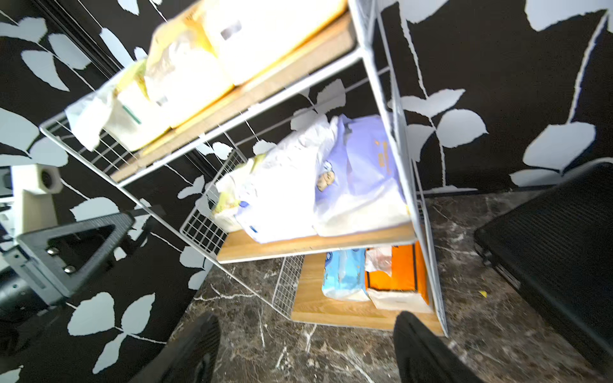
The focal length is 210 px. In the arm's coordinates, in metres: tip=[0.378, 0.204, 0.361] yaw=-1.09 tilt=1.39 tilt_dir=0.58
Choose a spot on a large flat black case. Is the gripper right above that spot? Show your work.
Large flat black case: at (557, 239)
Spot straight below the gripper: below the picture
Offset right in the picture ~ 0.238 m
Offset up in the picture ~ 0.152 m
Picture right, in the arm's axes = (cos(yaw), sin(yaw)) = (cos(-1.09), sin(-1.09)) = (0.462, -0.887)
Picture up, in the arm's axes = (-sin(yaw), cos(yaw)) = (0.887, 0.462)
Move = offset right * picture right + offset up * picture up = 0.238 * (0.462, -0.887) + 0.152 * (0.887, 0.462) = (0.245, -0.141) m
Goal = tip + move = (0.378, 0.204) + (0.245, -0.141) = (0.623, 0.063) m
Length of the move = sqrt(0.245**2 + (-0.141)**2) = 0.283 m
Lined up (within 0.02 m)? 0.283 >= 0.02, so no
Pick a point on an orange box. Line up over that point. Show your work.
Orange box: at (395, 275)
Spot straight below the gripper: below the picture
Offset right in the picture ~ 0.025 m
Offset up in the picture ~ 0.152 m
Picture right, in the arm's axes = (cos(yaw), sin(yaw)) = (cos(-1.09), sin(-1.09)) = (0.462, -0.887)
Picture up, in the arm's axes = (-sin(yaw), cos(yaw)) = (0.887, 0.462)
Move = offset right * picture right + offset up * picture up = 0.025 * (0.462, -0.887) + 0.152 * (0.887, 0.462) = (0.146, 0.048) m
Goal = tip + move = (0.378, 0.204) + (0.146, 0.048) = (0.524, 0.252) m
Length of the move = sqrt(0.146**2 + 0.048**2) = 0.154 m
Lined up before the move (within 0.02 m)? 0.154 >= 0.02, so no
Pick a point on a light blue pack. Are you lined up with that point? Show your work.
Light blue pack: at (344, 275)
Spot straight below the gripper: below the picture
Offset right in the picture ~ -0.066 m
Offset up in the picture ~ 0.194 m
Picture right, in the arm's axes = (cos(yaw), sin(yaw)) = (cos(-1.09), sin(-1.09)) = (0.462, -0.887)
Picture up, in the arm's axes = (-sin(yaw), cos(yaw)) = (0.887, 0.462)
Move = offset right * picture right + offset up * picture up = -0.066 * (0.462, -0.887) + 0.194 * (0.887, 0.462) = (0.142, 0.148) m
Goal = tip + move = (0.378, 0.204) + (0.142, 0.148) = (0.520, 0.352) m
Length of the move = sqrt(0.142**2 + 0.148**2) = 0.205 m
Lined up (within 0.02 m)? 0.205 >= 0.02, so no
